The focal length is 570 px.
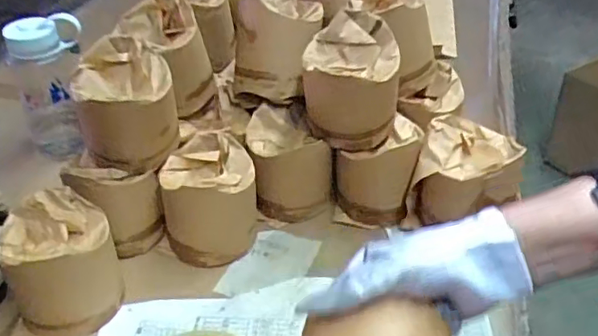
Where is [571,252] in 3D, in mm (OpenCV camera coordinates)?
(180, 56, 381)

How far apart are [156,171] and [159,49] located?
0.140 m

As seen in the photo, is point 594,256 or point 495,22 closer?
point 594,256

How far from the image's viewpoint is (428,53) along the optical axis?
73.1 centimetres

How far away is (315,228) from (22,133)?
459 millimetres

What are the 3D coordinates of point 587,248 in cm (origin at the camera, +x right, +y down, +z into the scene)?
(18.7, 5.2, 37.5)

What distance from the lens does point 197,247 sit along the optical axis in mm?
635

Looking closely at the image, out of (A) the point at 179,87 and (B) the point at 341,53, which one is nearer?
(B) the point at 341,53

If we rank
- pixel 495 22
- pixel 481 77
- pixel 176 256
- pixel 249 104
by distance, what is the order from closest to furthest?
pixel 176 256, pixel 249 104, pixel 481 77, pixel 495 22

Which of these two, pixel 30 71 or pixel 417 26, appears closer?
pixel 417 26

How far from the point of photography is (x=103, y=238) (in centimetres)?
57.0

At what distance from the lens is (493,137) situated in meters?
0.651

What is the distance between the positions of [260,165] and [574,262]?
0.359 metres

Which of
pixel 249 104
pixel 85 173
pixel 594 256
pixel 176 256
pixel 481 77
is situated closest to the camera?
pixel 594 256

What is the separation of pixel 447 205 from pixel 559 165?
2.012 metres

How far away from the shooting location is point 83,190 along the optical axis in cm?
60.8

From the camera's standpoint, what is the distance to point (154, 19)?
0.710 metres

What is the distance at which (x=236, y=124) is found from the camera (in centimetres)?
75.6

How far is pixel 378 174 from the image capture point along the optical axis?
64.9cm

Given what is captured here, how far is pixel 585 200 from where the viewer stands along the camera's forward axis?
38.4 centimetres

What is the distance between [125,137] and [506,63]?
752mm

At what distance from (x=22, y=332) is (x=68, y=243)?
110 millimetres

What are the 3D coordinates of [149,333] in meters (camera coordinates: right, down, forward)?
(-0.150, 0.167, 0.573)
